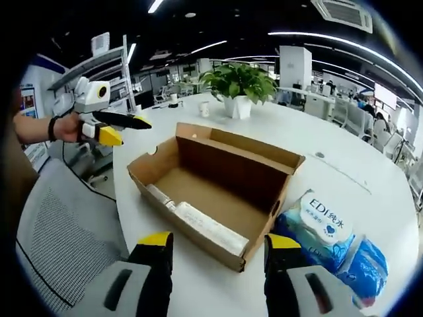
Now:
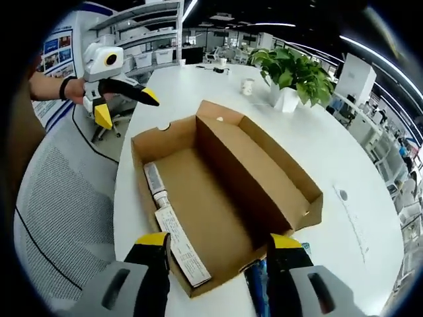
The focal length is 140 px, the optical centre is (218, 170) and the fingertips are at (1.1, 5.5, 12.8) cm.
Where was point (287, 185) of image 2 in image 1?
[269, 161]
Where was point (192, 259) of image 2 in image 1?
[224, 232]
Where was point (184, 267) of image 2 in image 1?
[221, 242]
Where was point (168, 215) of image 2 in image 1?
[187, 208]
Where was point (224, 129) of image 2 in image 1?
[202, 140]
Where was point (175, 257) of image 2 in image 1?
[208, 238]
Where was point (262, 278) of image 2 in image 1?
[290, 229]
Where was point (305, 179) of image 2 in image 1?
[282, 153]
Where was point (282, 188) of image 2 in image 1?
[267, 161]
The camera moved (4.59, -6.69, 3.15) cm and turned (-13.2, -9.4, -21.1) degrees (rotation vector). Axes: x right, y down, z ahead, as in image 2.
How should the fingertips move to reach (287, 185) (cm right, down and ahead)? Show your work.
In image 1: (269, 161)
Lens distortion: small
Without the rotation = (269, 161) rotated by (13.2, 9.4, 21.1) degrees = (304, 152)
Disparity in y = 152 − 185 = -33 px
Pixels from centre = 152 − 170 = -18 px
Depth = (focal length × move down − pixels from centre × move ahead) / disparity = (140 × (-6.69) − (-18) × 3.15) / (-33) = (-936.6 − (-56.7)) / (-33) = -879.9 / (-33) = 26.7 cm
Right of the camera ≈ 14.4 cm
Down from the camera ≈ 3.2 cm
From the fingertips = (right, down, depth) − fingertips = (14.4, 3.2, 26.7) − (1.1, 5.5, 12.8) = (13.3, -2.3, 13.9) cm
Is that point where the fingertips would close? no
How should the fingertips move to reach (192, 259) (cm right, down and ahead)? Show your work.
In image 1: (224, 232)
Lens distortion: too large to triangulate
Depth by eye ≈ 14.6 cm
Right of the camera ≈ -3.3 cm
Down from the camera ≈ 11.0 cm
From the fingertips = (right, down, depth) − fingertips = (-3.3, 11.0, 14.6) − (1.1, 5.5, 12.8) = (-4.4, 5.5, 1.8) cm
Is that point where the fingertips would close? no
